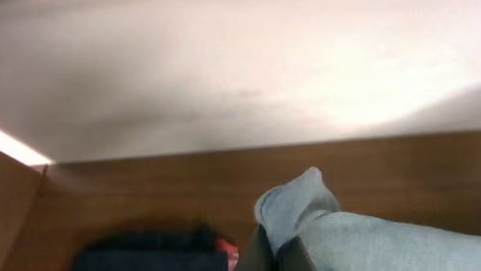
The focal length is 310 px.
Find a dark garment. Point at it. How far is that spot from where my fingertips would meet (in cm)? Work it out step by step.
Where the fingertips would meet: pixel (275, 240), depth ≈ 9.5 cm
Dark garment: pixel (152, 267), depth ≈ 47.2 cm
Ahead = object depth - fingertip depth = 47.2 - 9.5 = 37.7 cm
Right of the fingertips ≈ -19.0 cm
Down from the fingertips ≈ 17.6 cm
Straight-line distance = √(ahead² + right² + down²) = √(37.7² + (-19.0)² + 17.6²) = 45.7 cm
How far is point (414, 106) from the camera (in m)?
0.53
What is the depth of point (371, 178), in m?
0.57
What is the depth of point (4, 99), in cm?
51.5
